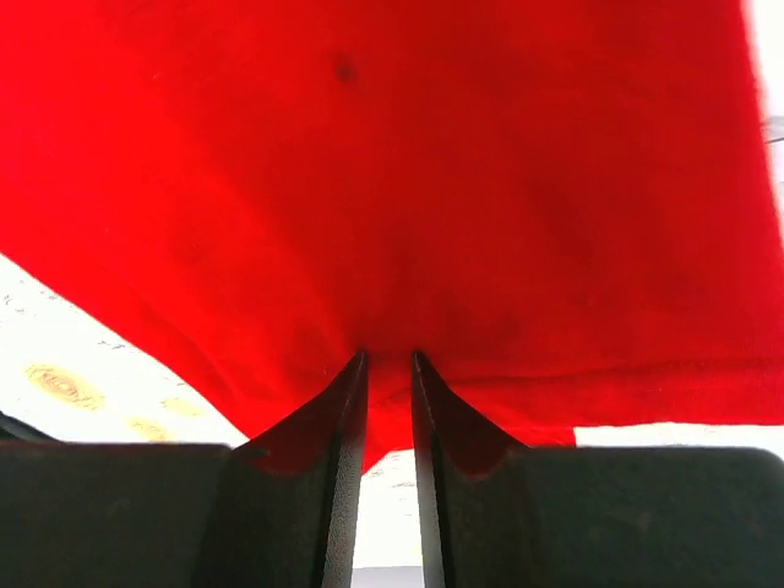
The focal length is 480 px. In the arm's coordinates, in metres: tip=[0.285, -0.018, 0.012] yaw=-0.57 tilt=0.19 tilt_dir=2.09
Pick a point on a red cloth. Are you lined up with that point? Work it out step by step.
Red cloth: pixel (516, 190)
Going straight down, the gripper lands at: (389, 353)
Offset right in the image ≈ 0.029 m
Offset up in the image ≈ 0.059 m
Image right, in the arm's axes = (cos(yaw), sin(yaw)) = (cos(-0.57), sin(-0.57)) = (0.842, -0.540)
Image up, in the arm's axes = (-sin(yaw), cos(yaw)) = (0.540, 0.842)
Move = offset right · image right + offset up · image up = 0.029 · (0.842, -0.540) + 0.059 · (0.540, 0.842) = (0.056, 0.034) m
Goal = tip + move = (0.285, -0.018) + (0.056, 0.034) = (0.341, 0.016) m
Length of the move = √(0.056² + 0.034²) = 0.066 m
Lined up (within 0.02 m)? 0.066 ≥ 0.02, so no
